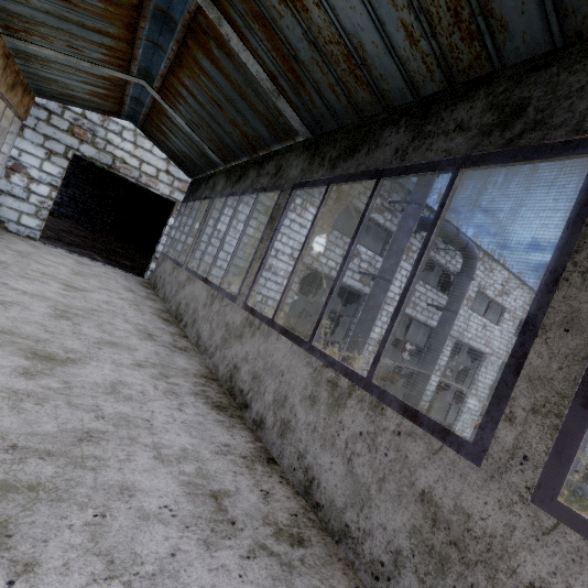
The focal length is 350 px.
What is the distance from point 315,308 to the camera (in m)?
33.3

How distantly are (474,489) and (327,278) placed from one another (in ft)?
36.2

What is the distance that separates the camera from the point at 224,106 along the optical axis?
4.90 meters

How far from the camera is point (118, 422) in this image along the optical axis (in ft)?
7.39

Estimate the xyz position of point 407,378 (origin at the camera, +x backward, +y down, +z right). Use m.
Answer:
(-16.42, 4.03, 5.47)

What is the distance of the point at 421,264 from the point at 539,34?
1333 mm

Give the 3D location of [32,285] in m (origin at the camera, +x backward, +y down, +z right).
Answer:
(-4.60, -0.10, -3.27)

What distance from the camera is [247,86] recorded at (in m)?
4.12

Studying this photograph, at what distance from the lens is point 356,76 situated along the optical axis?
2.93m

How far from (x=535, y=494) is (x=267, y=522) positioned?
129 cm

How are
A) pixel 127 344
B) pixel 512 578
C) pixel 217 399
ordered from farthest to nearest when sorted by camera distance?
pixel 127 344 > pixel 217 399 > pixel 512 578

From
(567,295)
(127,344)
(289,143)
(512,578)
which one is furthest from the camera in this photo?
(289,143)

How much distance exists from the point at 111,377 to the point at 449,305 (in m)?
13.5

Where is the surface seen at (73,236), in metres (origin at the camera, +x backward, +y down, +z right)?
(-13.36, -2.09, -8.03)

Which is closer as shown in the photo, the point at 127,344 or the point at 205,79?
the point at 127,344

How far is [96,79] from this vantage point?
6.32 m

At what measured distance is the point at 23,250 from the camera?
22.0 ft

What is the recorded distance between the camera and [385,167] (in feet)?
8.90

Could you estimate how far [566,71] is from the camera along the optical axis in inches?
68.4

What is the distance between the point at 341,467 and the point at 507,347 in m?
19.9

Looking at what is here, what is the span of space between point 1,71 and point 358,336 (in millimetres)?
10247

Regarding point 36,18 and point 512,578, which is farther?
point 36,18

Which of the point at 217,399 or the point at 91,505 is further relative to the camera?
the point at 217,399
